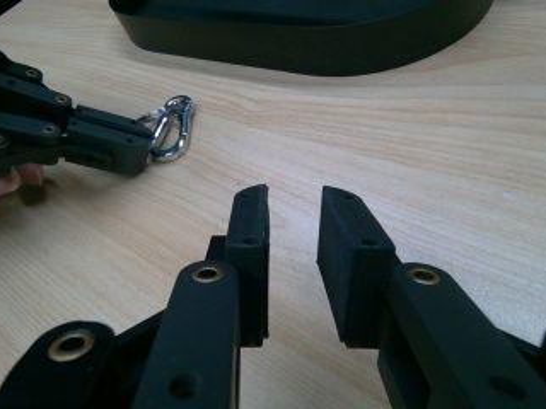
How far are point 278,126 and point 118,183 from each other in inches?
3.76

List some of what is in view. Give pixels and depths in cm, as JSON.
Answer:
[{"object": "carabiner", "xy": [174, 128], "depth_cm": 22.3}]

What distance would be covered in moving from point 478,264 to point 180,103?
18.0cm

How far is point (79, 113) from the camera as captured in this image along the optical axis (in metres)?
0.188

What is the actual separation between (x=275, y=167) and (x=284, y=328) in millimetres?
79

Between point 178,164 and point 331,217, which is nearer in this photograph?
point 331,217

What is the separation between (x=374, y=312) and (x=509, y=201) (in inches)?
3.62

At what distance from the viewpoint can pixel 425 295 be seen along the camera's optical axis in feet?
0.224

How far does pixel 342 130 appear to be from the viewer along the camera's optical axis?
185 mm

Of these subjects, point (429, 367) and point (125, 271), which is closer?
point (429, 367)

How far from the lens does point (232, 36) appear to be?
0.743ft

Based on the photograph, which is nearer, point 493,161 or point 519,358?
point 519,358

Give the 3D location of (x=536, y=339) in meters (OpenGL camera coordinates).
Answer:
(0.079, -0.041, -0.113)

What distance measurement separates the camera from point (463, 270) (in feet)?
0.428

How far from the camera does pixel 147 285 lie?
0.529 feet

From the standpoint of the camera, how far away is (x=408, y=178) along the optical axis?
15.8cm

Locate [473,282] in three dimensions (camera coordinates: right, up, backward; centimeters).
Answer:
(6.8, -2.6, -12.7)

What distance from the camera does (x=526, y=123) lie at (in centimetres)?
15.8
